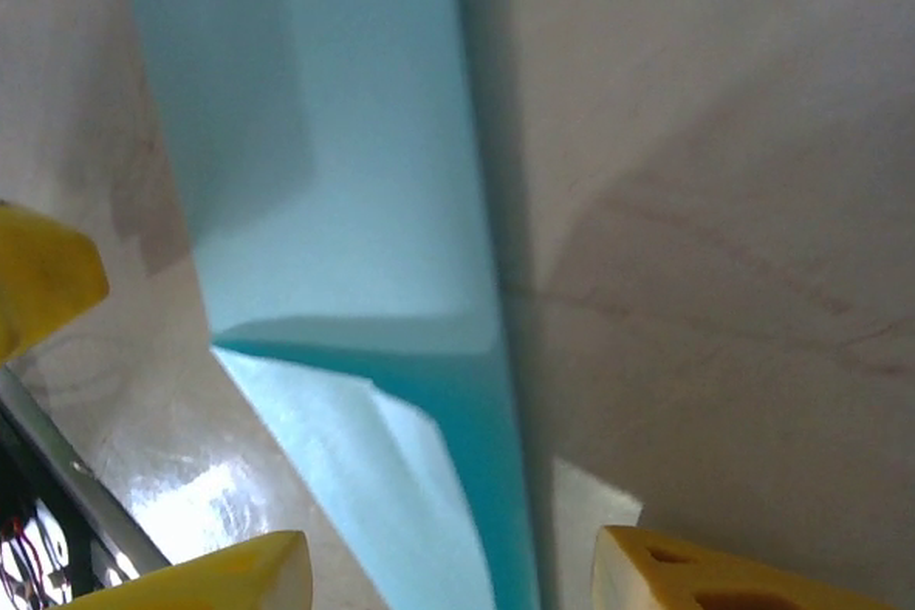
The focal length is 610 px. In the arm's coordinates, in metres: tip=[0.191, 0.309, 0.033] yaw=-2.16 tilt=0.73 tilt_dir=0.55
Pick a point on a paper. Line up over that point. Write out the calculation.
Paper: at (339, 192)
Where the gripper would land: (525, 510)
Gap right in the picture ≈ -0.043 m
Gap up in the picture ≈ 0.058 m
Picture right, in the arm's axes = (cos(yaw), sin(yaw)) = (cos(-2.16), sin(-2.16)) = (-0.556, -0.831)
Picture up, in the arm's axes = (-sin(yaw), cos(yaw)) = (0.831, -0.556)
Move = gap right * picture right + gap up * picture up = -0.043 * (-0.556, -0.831) + 0.058 * (0.831, -0.556) = (0.072, 0.003) m
Target = tip + move = (0.191, 0.309) + (0.072, 0.003) = (0.263, 0.312) m
Length of the move = sqrt(0.072^2 + 0.003^2) = 0.072 m
Lined up already (within 0.02 m)? 0.072 >= 0.02, so no
